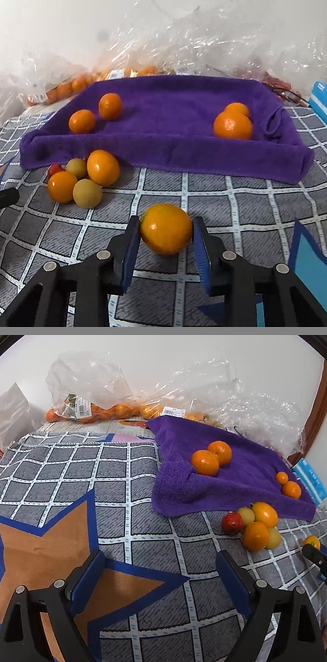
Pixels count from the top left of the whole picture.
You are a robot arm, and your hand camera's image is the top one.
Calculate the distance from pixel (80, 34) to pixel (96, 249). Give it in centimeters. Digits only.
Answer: 54.6
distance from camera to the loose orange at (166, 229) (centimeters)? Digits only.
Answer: 9.6
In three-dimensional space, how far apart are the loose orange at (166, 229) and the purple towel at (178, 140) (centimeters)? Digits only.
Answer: 8.7
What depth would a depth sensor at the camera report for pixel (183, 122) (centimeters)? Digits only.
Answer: 23.8
